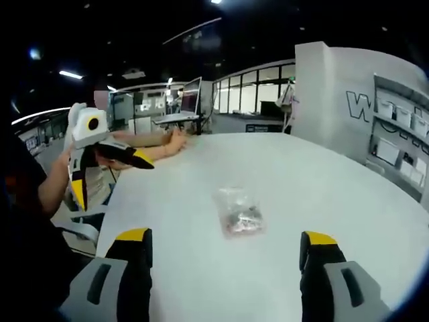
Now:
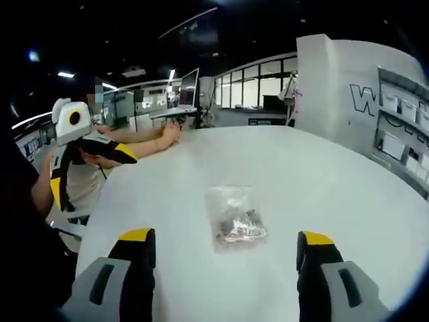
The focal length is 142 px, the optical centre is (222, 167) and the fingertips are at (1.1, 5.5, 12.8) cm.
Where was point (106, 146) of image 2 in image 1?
[123, 152]
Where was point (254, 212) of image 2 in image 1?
[255, 208]
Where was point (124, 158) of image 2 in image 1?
[141, 164]
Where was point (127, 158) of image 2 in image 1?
[144, 164]
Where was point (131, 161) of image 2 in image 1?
[148, 166]
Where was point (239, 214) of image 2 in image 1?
[242, 210]
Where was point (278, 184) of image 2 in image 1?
[274, 187]
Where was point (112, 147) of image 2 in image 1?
[130, 153]
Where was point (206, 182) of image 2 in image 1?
[210, 185]
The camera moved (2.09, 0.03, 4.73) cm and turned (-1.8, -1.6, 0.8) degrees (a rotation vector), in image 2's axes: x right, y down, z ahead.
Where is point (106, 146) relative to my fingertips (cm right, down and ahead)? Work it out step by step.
Same point in image 1: (123, 152)
Lens distortion: too large to triangulate
Estimated depth: about 20.2 cm
Right of the camera: about -22.0 cm
Down from the camera: about -3.9 cm
Offset = (right, down, depth) - fingertips = (-22.0, -3.9, 20.2) - (1.1, 5.5, 12.8) = (-23.1, -9.4, 7.4) cm
Is that point where the fingertips would close? no
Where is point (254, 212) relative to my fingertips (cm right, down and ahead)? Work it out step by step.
Same point in image 1: (255, 208)
Lens distortion: small
Without the rotation = (255, 208) rotated by (1.8, 1.6, -0.8) degrees = (259, 203)
Shift in y = 203 - 212 = -9 px, too small to triangulate
Estimated depth: about 21.4 cm
Right of the camera: about 5.0 cm
Down from the camera: about 7.2 cm
Offset = (right, down, depth) - fingertips = (5.0, 7.2, 21.4) - (1.1, 5.5, 12.8) = (3.9, 1.7, 8.6) cm
Is that point where the fingertips would close? no
